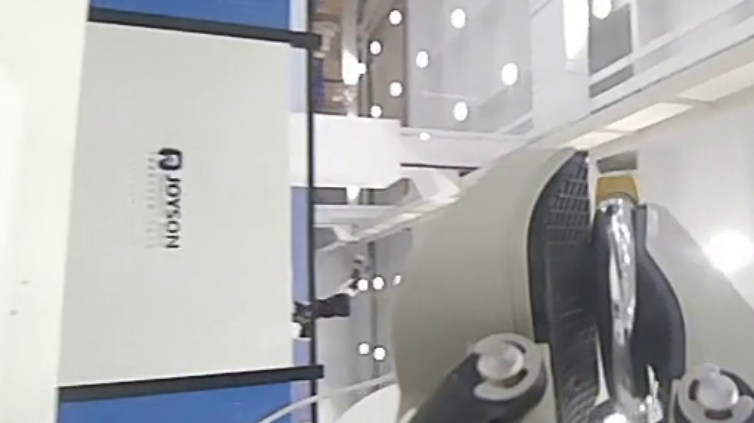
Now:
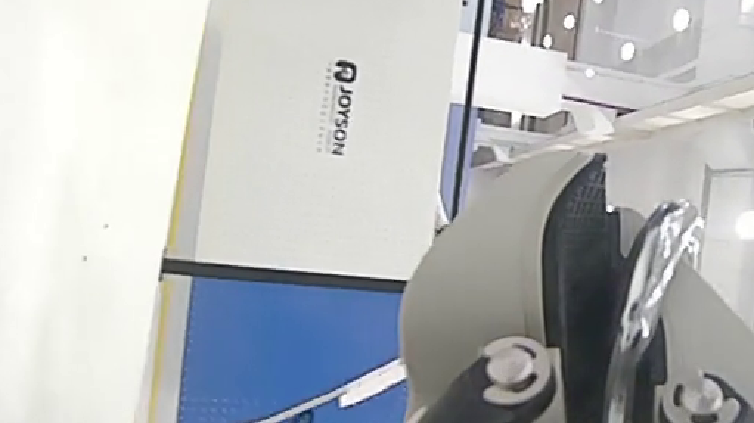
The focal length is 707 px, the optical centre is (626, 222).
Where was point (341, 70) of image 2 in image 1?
[165, 157]
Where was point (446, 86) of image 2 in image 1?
[282, 166]
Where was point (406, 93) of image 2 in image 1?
[239, 176]
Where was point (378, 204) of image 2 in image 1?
[222, 297]
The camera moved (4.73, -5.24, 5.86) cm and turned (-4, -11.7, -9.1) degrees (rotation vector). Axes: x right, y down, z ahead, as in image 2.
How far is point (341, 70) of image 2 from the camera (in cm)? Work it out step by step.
Match in image 1: (165, 157)
Lens distortion: too large to triangulate
Estimated depth ≈ 298.7 cm
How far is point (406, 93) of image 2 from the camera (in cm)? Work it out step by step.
Match in image 1: (239, 176)
Lens distortion: small
With the camera's turn undone = (239, 176) rotated by (4, 11.7, 9.1) degrees = (421, 87)
Parallax in x = 421 - 406 = 15 px
Pixels from centre = 421 - 626 = -205 px
Depth = (focal length * move right - pixels from centre * move ahead) / parallax = (707 * 4.73 - (-205) * 5.86) / 15 = (3344.11 - (-1201.3)) / 15 = 4545.41 / 15 = 303.0 cm
